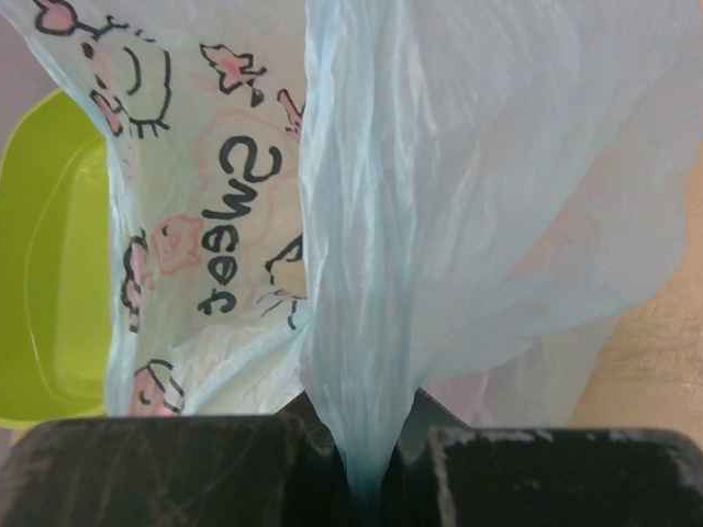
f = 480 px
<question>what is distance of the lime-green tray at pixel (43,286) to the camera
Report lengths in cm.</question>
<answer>About 58.0 centimetres.</answer>
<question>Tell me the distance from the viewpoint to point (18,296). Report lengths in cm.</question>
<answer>Point (18,296) sits about 56.0 centimetres away.</answer>
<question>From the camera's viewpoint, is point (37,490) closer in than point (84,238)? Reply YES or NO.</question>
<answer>YES</answer>
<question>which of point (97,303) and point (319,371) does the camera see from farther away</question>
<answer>Point (97,303) is farther.</answer>
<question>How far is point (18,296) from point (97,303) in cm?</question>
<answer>Close to 9.2 centimetres.</answer>
